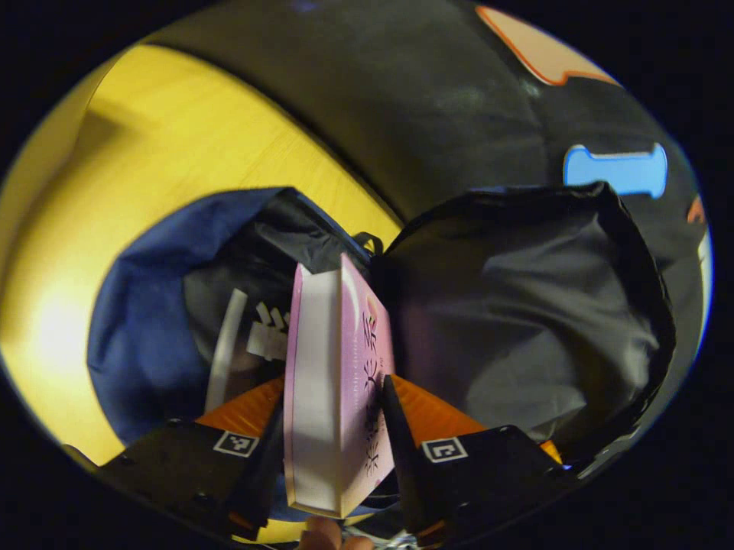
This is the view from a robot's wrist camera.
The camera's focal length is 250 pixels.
Question: How far is the pink book at (317, 328) away from point (196, 336) in metres? Number only.
Answer: 0.097

Question: Could you check if the pink book at (317, 328) is closer to the camera than 0.17 meters?
Answer: yes

Question: Is it more than 0.2 meters from the camera to the navy schoolbag at (141, 321)?
Answer: no

Question: Calculate the distance from point (342, 102) to point (472, 135). Give it in metres. Number only.
Answer: 0.181

Question: In this picture, how far from the camera is point (322, 213) in metres? Number only.
Answer: 0.198

